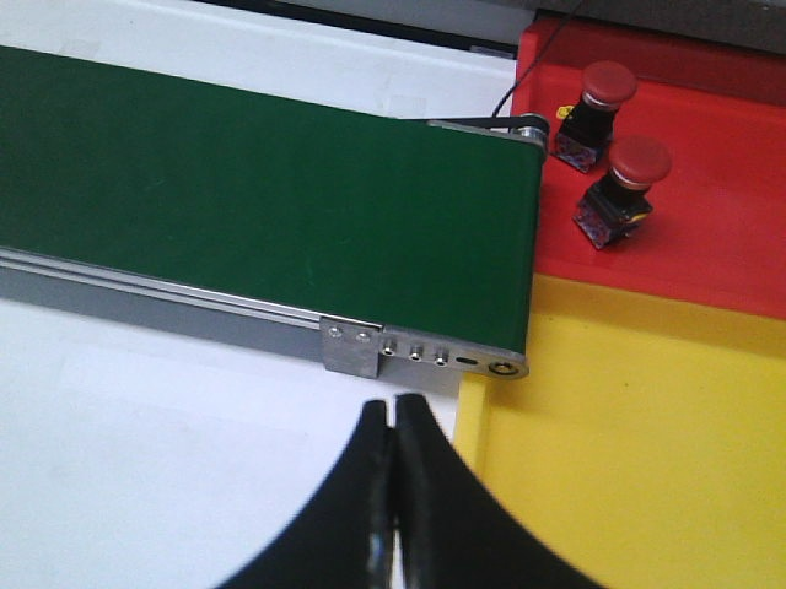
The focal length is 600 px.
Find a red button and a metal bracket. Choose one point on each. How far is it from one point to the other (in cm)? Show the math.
Red button: pixel (609, 82), depth ≈ 41.3 cm
Metal bracket: pixel (350, 342), depth ≈ 33.6 cm
Gap across the image ≈ 24.0 cm
Depth gap = 41.3 − 33.6 = 7.7 cm
Distance = √(gap across the image² + depth gap²) = √(24.0² + 7.7²) = 25.2 cm
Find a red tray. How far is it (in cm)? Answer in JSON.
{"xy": [710, 246], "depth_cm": 44.2}
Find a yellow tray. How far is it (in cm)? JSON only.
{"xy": [636, 448], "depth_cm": 36.2}
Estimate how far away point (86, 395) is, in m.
0.363
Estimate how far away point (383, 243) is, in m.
0.346
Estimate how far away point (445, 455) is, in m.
0.089
